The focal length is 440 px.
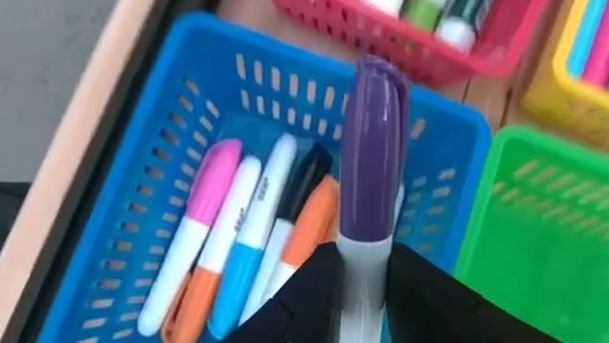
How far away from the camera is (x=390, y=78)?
0.287ft

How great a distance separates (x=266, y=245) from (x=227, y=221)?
1.9 cm

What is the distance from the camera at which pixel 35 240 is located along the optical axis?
0.634 ft

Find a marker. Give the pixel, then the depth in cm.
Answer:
[366,213], 9.2 cm

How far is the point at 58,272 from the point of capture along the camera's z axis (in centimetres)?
17.5

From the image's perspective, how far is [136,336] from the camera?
0.582 feet

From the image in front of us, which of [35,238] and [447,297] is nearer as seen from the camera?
[447,297]

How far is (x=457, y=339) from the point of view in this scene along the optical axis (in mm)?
61

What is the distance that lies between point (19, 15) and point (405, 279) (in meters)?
1.328

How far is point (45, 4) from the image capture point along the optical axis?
3.689 feet

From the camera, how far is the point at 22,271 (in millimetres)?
191

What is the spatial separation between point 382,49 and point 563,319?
143 millimetres

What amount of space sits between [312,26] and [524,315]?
162mm

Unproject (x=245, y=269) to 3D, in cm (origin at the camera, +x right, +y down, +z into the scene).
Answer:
(-2.4, 4.0, 17.6)

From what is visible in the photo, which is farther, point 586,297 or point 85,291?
point 586,297

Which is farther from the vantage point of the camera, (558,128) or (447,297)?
(558,128)

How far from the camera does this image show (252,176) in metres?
0.186

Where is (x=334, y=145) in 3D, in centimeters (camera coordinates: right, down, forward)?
(1.3, -1.1, 19.5)
